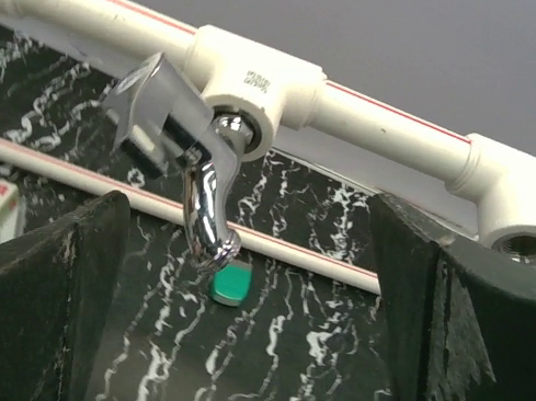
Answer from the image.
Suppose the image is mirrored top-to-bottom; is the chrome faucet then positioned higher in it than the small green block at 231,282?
no
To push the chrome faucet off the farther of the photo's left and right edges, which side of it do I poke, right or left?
left
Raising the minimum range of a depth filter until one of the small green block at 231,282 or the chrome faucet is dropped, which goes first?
the chrome faucet
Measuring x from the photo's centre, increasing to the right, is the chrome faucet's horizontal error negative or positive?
negative
